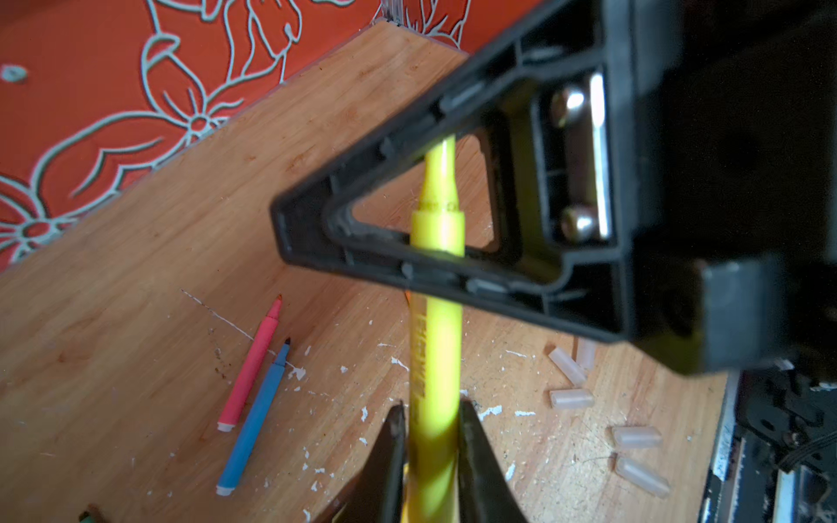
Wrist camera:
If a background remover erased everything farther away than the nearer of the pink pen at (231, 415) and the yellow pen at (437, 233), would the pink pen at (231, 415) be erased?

yes

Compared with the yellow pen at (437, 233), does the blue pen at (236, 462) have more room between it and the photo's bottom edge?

no

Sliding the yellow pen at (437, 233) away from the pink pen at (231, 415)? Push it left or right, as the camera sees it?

right

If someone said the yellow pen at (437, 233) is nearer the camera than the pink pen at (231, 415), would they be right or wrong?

right

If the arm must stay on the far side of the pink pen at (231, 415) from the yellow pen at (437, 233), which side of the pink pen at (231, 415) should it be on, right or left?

left

